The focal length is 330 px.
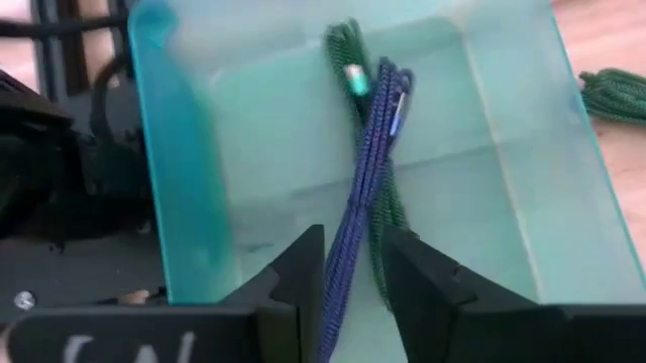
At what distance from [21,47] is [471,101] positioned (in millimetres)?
322

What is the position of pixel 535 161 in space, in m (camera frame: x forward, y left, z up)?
(0.194, -0.125, 0.014)

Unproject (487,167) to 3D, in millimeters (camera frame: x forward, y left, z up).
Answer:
(197, -97, 10)

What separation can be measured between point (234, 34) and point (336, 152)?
0.113 m

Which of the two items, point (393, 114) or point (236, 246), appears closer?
point (393, 114)

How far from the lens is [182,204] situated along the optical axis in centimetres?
17.1

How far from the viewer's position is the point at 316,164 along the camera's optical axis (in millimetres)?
209

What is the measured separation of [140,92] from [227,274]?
4.47 inches

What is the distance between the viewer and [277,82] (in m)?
0.218

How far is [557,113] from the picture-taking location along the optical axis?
0.642 feet

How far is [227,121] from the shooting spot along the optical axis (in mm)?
220

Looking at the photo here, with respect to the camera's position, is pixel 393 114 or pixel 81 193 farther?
pixel 393 114

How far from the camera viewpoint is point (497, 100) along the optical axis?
201 millimetres

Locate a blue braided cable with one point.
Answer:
[368, 172]

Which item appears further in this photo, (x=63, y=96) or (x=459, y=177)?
(x=63, y=96)

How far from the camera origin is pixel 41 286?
0.630 feet

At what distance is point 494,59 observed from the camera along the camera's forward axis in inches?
8.03

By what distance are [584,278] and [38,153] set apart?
0.897 feet
